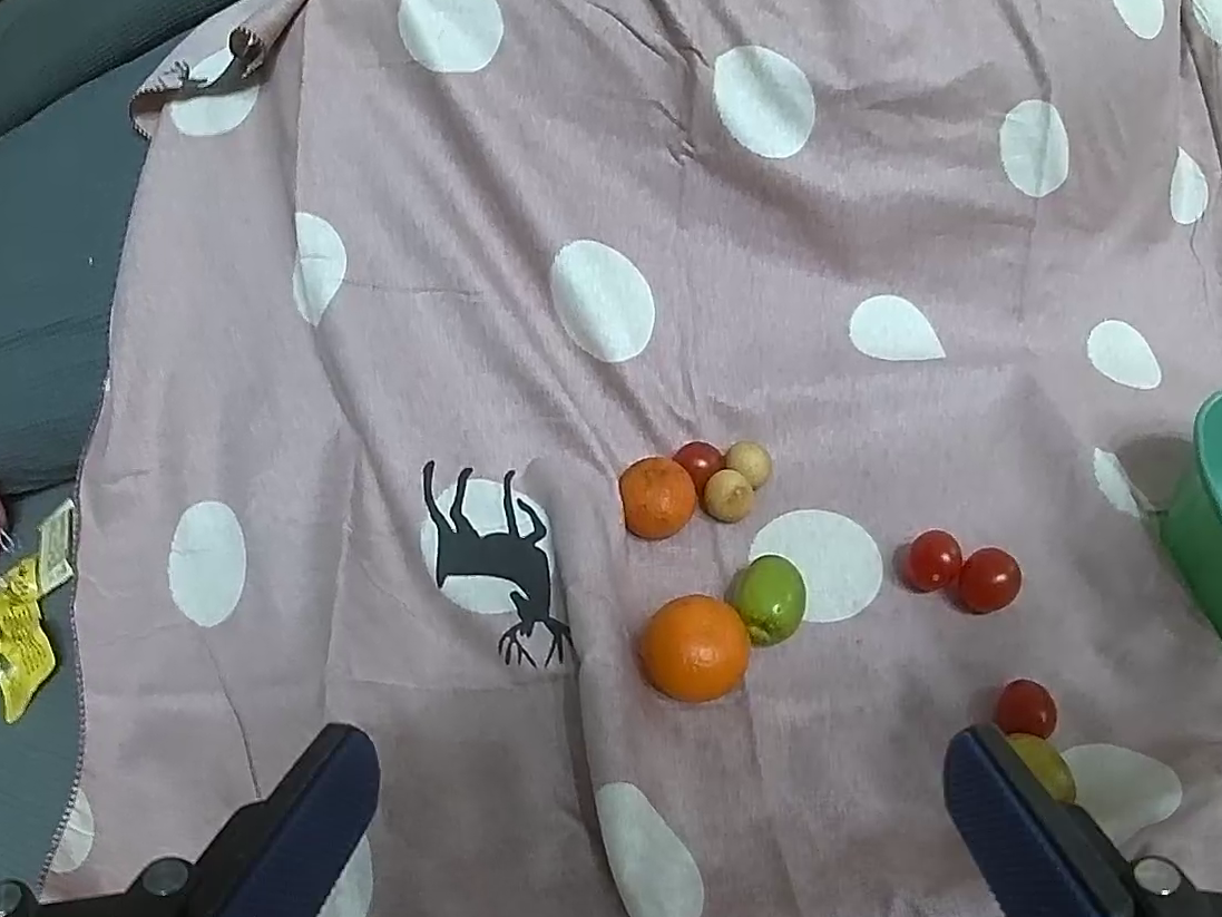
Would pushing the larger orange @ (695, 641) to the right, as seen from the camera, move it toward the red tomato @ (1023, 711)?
Yes.

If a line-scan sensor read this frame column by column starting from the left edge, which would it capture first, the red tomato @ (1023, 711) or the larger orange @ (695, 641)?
The larger orange.

